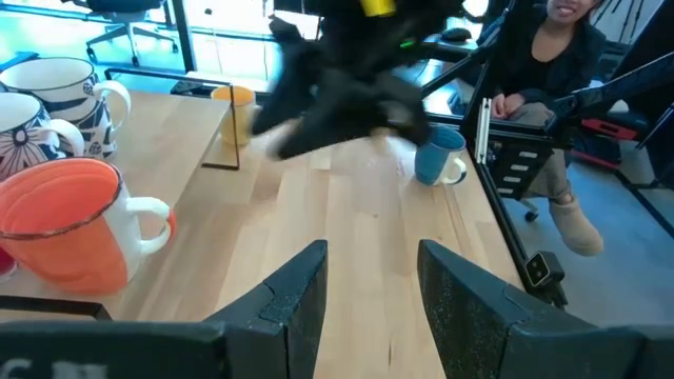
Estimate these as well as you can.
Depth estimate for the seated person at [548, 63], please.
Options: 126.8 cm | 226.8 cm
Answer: 126.8 cm
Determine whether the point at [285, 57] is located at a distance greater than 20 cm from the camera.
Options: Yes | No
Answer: Yes
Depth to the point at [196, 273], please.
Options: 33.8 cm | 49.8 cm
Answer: 49.8 cm
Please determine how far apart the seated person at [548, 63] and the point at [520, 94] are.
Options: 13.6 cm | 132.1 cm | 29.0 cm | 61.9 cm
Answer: 13.6 cm
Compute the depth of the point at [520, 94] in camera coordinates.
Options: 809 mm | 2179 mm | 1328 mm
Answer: 1328 mm
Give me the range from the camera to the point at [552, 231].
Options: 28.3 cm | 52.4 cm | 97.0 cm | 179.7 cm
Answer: 179.7 cm
